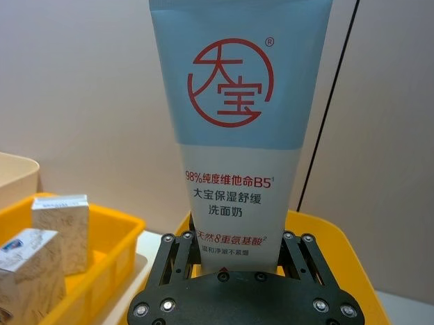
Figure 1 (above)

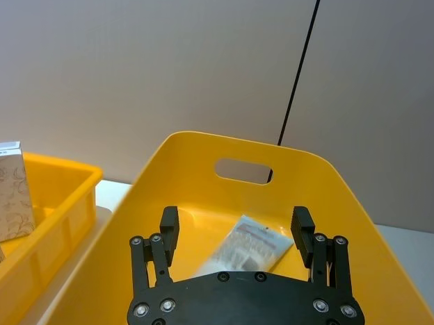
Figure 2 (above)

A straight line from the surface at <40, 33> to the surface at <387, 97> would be 0.450 m long.
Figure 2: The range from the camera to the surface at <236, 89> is 0.359 m.
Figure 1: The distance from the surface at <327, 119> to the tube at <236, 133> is 0.330 m.
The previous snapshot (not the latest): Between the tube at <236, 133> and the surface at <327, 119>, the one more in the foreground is the tube at <236, 133>.
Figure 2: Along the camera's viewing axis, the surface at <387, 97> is 0.346 m out.
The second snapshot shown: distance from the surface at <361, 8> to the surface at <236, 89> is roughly 0.167 m
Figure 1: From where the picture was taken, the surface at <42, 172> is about 0.512 m away.
